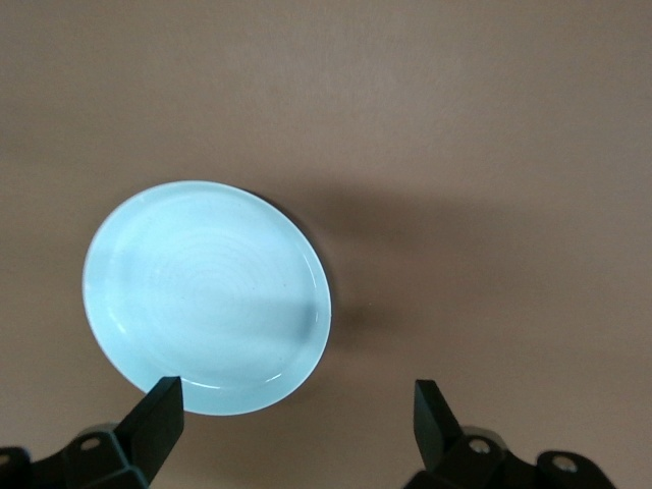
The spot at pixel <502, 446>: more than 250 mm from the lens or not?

No

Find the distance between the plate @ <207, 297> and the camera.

Around 30.5 cm

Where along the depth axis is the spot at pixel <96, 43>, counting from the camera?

Around 26.5 cm

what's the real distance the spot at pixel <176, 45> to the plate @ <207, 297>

Around 18.0 cm

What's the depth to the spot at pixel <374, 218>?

Around 28.1 cm

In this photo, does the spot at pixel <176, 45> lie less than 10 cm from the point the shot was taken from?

No

